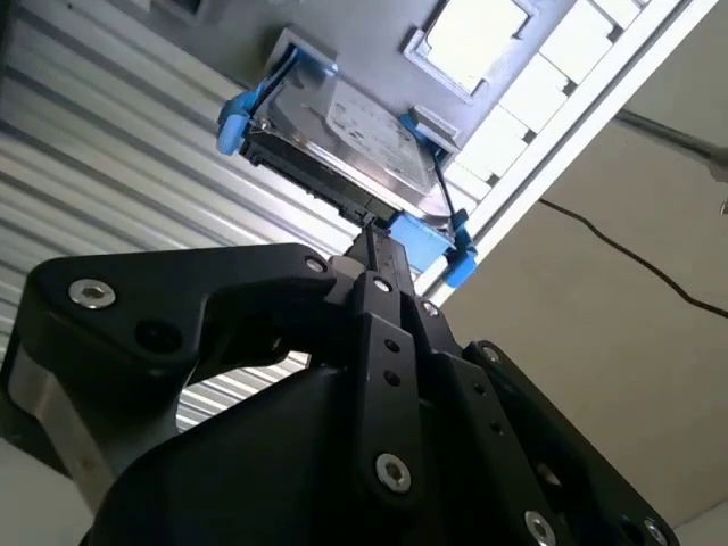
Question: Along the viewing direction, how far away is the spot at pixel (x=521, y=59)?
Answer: 28.9cm

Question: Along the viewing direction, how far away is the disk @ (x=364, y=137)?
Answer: 22.4cm

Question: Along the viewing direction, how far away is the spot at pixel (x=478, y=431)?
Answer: 8.1cm

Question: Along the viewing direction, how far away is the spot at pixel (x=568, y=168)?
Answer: 115.0cm

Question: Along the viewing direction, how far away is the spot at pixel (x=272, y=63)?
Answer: 28.5cm

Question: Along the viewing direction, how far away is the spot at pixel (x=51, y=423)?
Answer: 7.1cm

